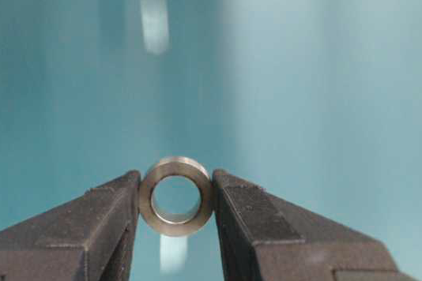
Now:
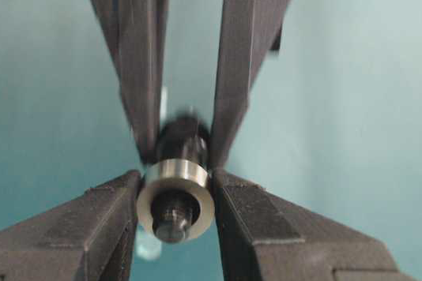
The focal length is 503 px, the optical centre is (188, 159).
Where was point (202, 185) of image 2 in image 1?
moved
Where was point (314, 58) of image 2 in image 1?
out of view
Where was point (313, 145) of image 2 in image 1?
out of view
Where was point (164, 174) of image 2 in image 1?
moved
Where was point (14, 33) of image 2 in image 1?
out of view
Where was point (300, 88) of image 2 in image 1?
out of view
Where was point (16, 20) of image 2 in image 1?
out of view
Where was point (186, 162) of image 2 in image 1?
moved
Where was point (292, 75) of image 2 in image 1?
out of view
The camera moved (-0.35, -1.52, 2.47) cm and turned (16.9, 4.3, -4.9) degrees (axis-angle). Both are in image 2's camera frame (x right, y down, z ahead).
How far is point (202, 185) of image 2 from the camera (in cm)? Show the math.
In image 1: it moved, so can't triangulate
Depth: about 13.0 cm
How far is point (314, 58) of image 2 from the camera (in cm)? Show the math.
In image 1: out of view, so can't triangulate
Depth: about 24.4 cm
